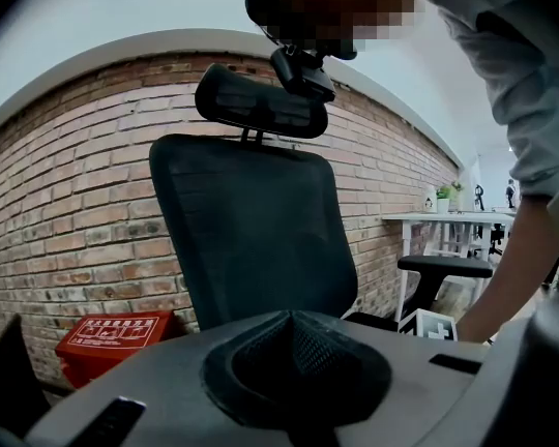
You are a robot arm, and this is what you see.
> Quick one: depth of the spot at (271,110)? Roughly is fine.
about 432 millimeters
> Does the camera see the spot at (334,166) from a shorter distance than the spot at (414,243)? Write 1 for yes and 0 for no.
1
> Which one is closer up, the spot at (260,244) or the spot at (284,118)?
the spot at (260,244)
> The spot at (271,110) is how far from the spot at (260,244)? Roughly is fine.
about 411 millimeters
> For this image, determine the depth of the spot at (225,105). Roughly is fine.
about 375 millimeters
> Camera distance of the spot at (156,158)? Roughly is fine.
about 298 millimeters
